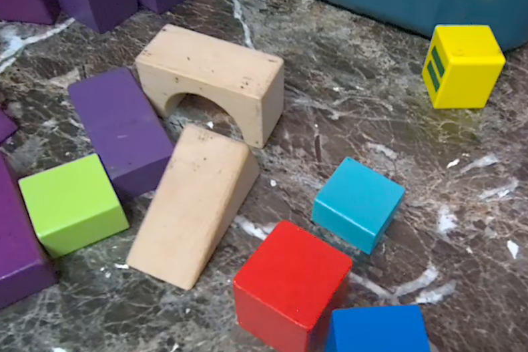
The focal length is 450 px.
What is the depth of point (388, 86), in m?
0.249
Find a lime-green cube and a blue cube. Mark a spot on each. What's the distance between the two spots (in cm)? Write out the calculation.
Lime-green cube: at (71, 200), depth ≈ 17.3 cm
Blue cube: at (360, 197), depth ≈ 18.7 cm
Gap in the image plane ≈ 11.3 cm
Depth gap = 18.7 - 17.3 = 1.4 cm
Straight-line distance = √(gap in the image plane² + depth gap²) = √(11.3² + 1.4²) = 11.4 cm
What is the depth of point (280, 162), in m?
0.213
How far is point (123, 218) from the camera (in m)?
0.180
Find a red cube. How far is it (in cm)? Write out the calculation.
Location: (294, 280)
Opposite edges: (247, 262), (330, 314)
Size in pixels = √((330 - 247)² + (314 - 262)²) = 98 px
Physical size ≈ 3.1 cm
Distance from the camera = focal length × physical size / size in pixels = 450 × 3.1 / 98 = 14.2 cm
